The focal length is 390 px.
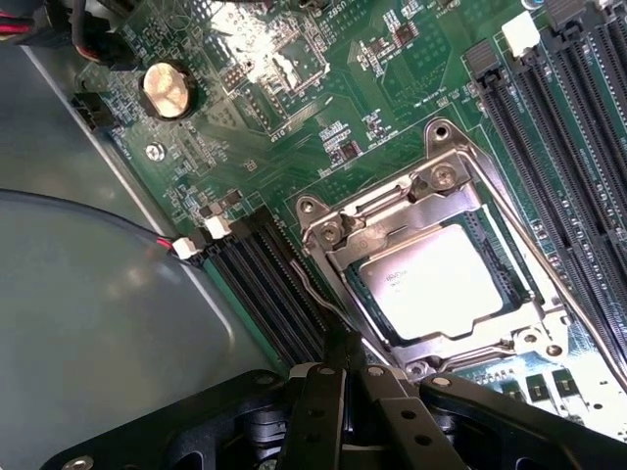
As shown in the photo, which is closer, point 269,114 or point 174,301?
point 269,114

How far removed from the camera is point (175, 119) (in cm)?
15.2

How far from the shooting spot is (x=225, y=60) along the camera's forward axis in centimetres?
14.1

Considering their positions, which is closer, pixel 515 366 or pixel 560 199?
pixel 560 199

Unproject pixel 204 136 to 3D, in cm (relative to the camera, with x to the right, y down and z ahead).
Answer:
(-4.4, -4.2, 15.6)

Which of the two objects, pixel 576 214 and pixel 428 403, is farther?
pixel 576 214

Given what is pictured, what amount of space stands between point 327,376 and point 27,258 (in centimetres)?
10.3

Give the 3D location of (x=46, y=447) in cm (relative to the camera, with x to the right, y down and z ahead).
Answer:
(-7.5, 5.9, 10.8)

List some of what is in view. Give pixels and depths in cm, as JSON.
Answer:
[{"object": "coin battery", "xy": [169, 89], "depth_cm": 14.7}, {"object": "cpu", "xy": [432, 279], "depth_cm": 14.3}, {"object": "green motherboard", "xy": [294, 147], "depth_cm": 14.7}]

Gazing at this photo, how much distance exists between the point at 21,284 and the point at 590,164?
181mm

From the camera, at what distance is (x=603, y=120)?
11.1 centimetres

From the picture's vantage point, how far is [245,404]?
0.314ft

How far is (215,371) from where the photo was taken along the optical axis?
0.17 m

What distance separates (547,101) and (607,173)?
29mm

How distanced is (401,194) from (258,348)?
0.357 feet

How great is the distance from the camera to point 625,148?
0.374ft

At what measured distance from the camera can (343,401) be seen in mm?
94

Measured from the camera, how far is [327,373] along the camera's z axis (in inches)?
4.31
